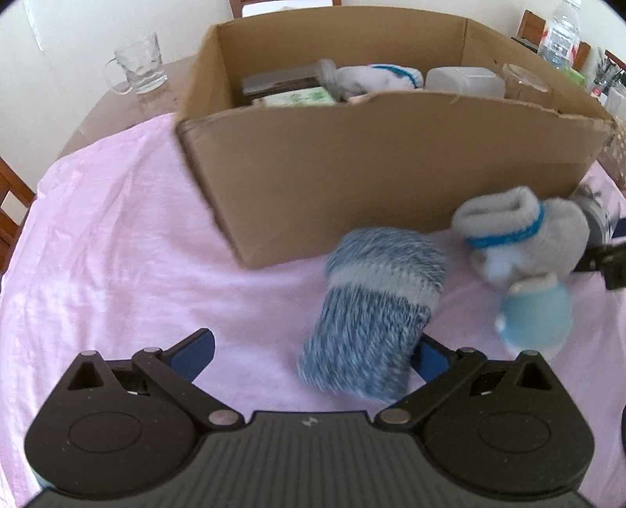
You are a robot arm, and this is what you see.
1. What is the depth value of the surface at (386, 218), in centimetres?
Its depth is about 15.4 centimetres.
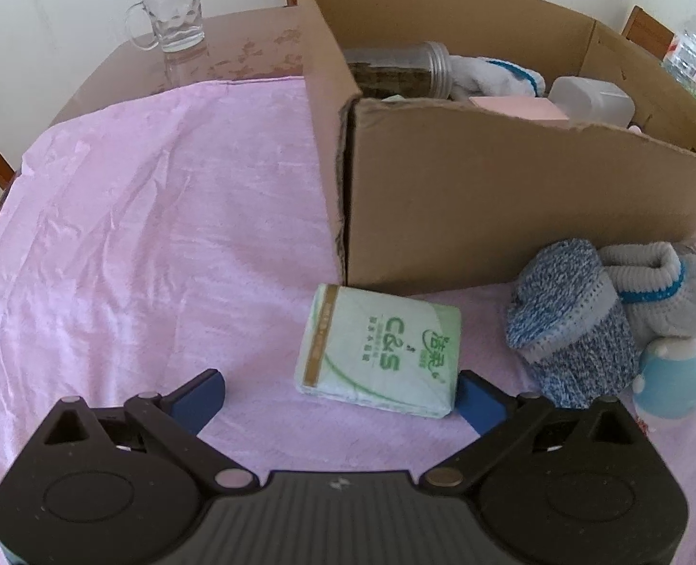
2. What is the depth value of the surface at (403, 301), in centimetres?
Its depth is about 14.2 centimetres.
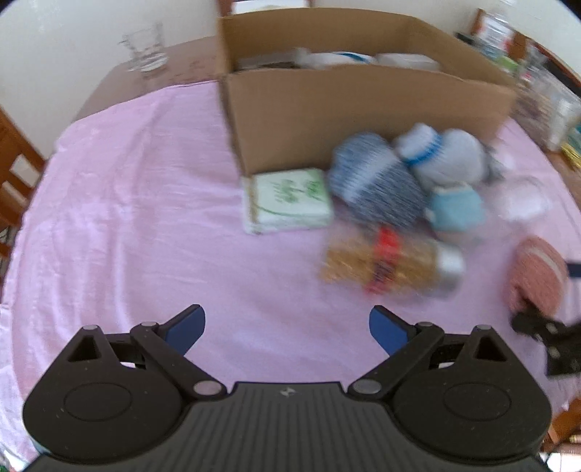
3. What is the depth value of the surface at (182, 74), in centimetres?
Its depth is about 37.8 centimetres.
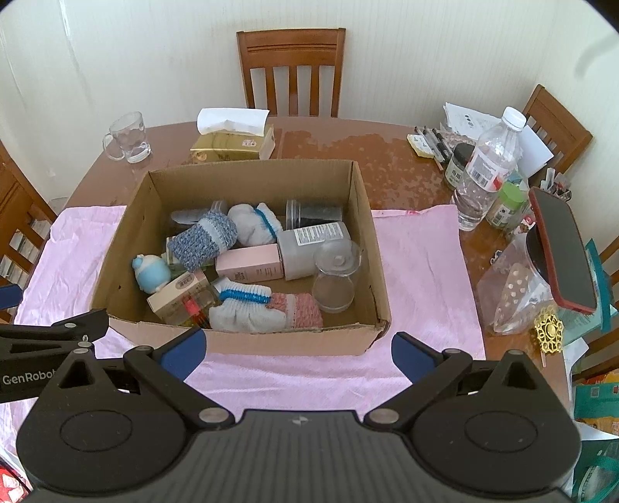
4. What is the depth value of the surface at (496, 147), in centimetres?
Its depth is about 29.0 centimetres.
